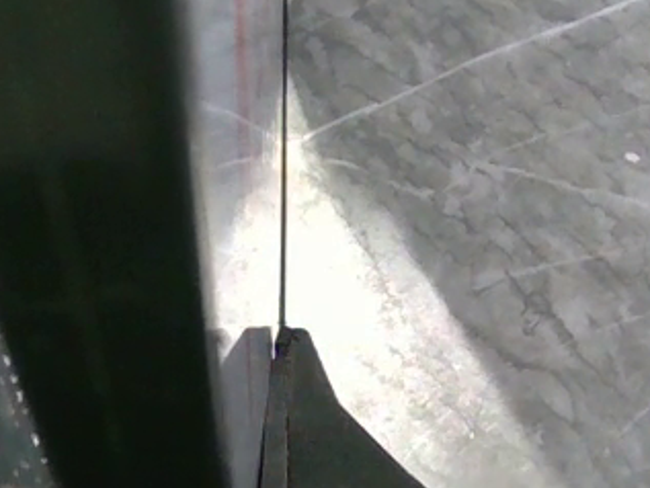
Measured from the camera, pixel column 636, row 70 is 27.5 cm away.
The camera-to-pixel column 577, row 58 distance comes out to 28.6 cm.
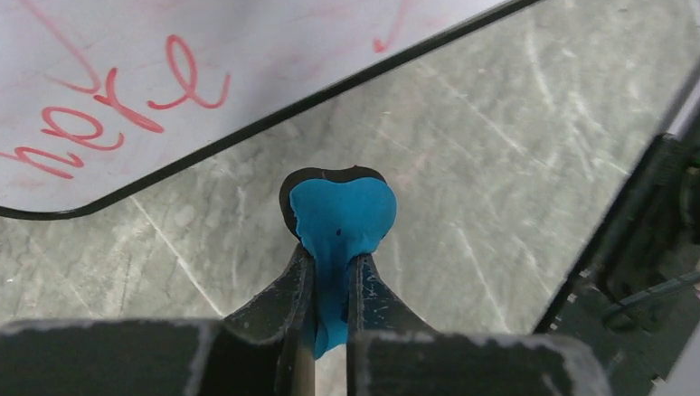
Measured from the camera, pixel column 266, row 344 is 5.4 cm away.
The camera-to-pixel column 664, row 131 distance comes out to 26.6 cm.
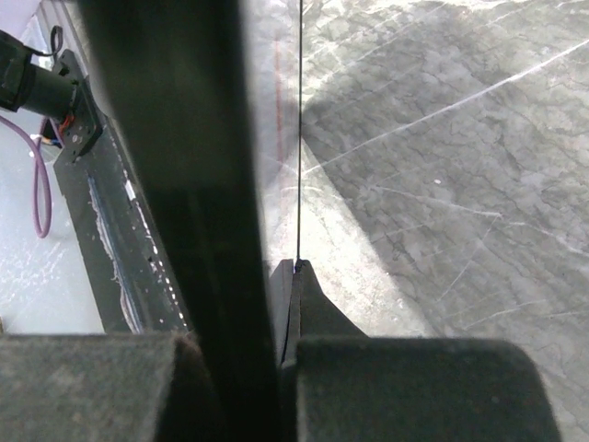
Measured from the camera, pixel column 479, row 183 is 25.8 cm away.
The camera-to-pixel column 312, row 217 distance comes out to 32.8 cm.
